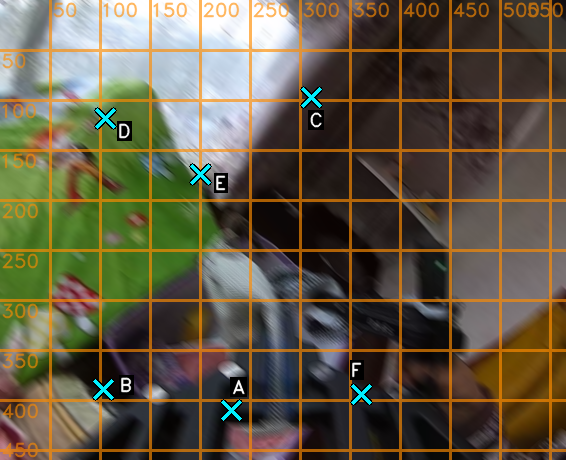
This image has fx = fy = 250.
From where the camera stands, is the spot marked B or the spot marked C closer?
the spot marked B

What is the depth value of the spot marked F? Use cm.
around 6.4 centimeters

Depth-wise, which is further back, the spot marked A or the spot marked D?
the spot marked D

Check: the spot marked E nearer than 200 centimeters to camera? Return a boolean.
true

